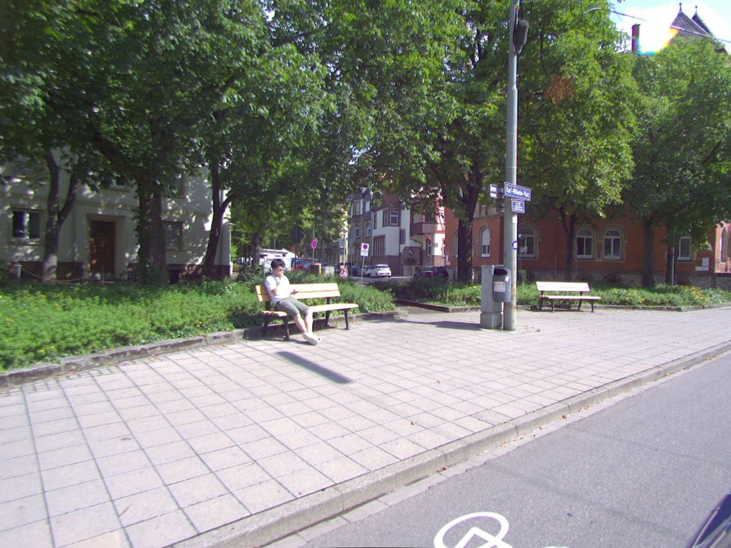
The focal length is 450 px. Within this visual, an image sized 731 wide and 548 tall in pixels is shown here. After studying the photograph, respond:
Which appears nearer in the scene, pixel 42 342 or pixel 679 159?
pixel 42 342

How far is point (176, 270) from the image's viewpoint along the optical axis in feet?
88.1

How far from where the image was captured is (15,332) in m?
5.16

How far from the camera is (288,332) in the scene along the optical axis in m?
7.43

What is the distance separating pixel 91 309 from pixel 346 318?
15.5ft

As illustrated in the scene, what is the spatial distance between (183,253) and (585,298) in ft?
72.2

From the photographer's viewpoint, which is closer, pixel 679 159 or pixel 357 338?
pixel 357 338

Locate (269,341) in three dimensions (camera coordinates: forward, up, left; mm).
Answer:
(7129, -1011, 1497)

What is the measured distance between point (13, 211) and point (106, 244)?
4.40 metres

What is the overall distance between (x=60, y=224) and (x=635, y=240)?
36964 millimetres

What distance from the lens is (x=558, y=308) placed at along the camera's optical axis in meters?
13.6

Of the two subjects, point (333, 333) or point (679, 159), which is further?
point (679, 159)

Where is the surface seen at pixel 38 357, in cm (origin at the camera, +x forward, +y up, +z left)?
(509, -88, 358)

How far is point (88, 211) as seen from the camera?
23.8 meters

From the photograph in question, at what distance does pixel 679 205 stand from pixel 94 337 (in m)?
20.5

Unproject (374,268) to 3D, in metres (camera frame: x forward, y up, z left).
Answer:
(52.68, 0.58, -1.08)

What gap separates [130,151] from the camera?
34.9ft

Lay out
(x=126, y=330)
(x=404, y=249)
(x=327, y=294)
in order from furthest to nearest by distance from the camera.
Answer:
(x=404, y=249) → (x=327, y=294) → (x=126, y=330)

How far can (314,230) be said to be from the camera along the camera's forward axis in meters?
49.1

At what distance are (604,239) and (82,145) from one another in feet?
112

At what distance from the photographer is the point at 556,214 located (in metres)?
34.3

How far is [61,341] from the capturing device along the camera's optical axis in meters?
5.32

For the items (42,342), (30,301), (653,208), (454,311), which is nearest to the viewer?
(42,342)
